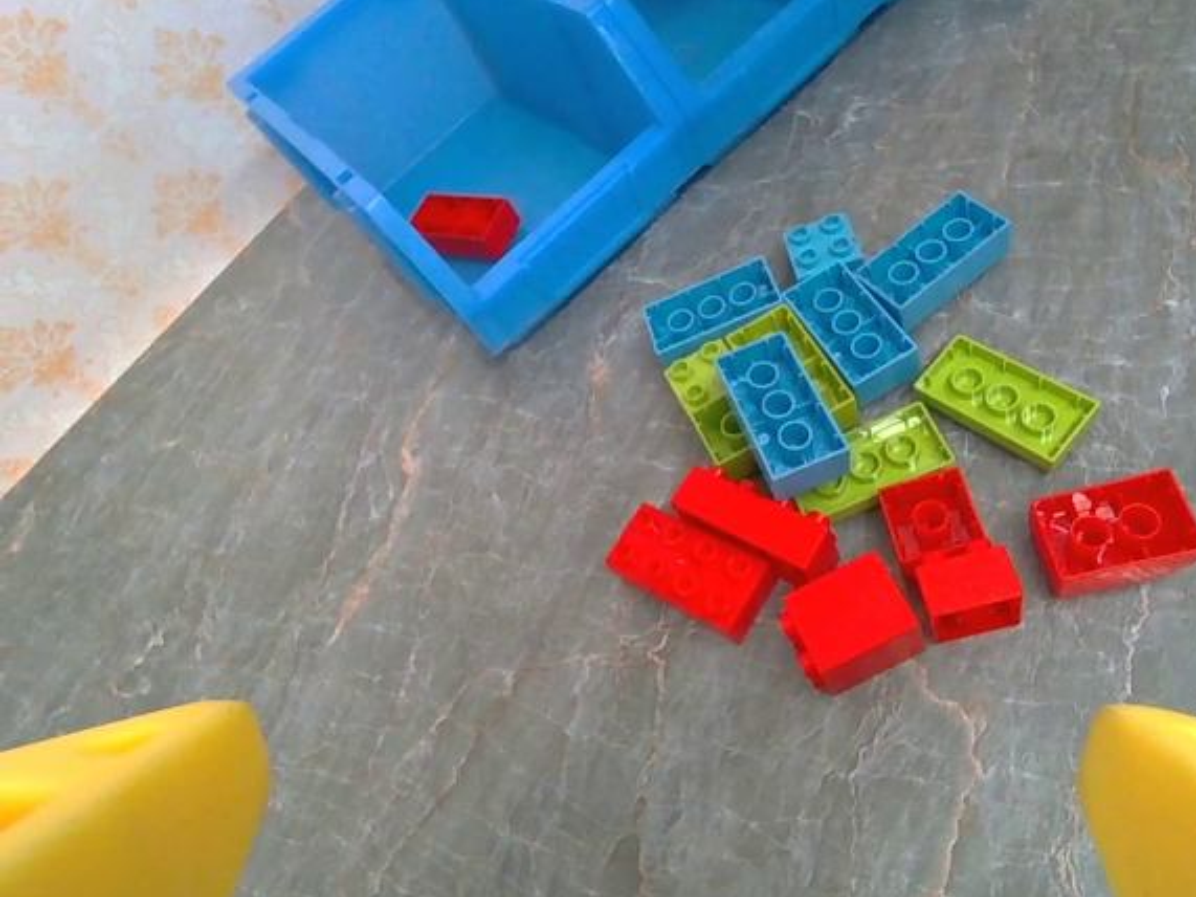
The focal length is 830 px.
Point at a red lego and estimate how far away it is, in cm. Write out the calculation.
Location: (1119, 533)
Edges: (1107, 483), (1131, 583)
Size in pixels = √((1131 - 1107)² + (583 - 483)²) = 103 px
Physical size ≈ 3.5 cm
Distance from the camera = focal length × physical size / size in pixels = 830 × 3.5 / 103 = 28.2 cm
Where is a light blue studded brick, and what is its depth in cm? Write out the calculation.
Location: (799, 443)
Edges: (746, 431), (820, 398)
Size in pixels = √((820 - 746)² + (431 - 398)²) = 81 px
Physical size ≈ 3.2 cm
Distance from the camera = focal length × physical size / size in pixels = 830 × 3.2 / 81 = 32.8 cm
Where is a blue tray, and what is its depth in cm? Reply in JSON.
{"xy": [560, 72], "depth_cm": 46.7}
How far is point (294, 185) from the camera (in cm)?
61.8
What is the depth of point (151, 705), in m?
0.414
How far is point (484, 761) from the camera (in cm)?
33.9
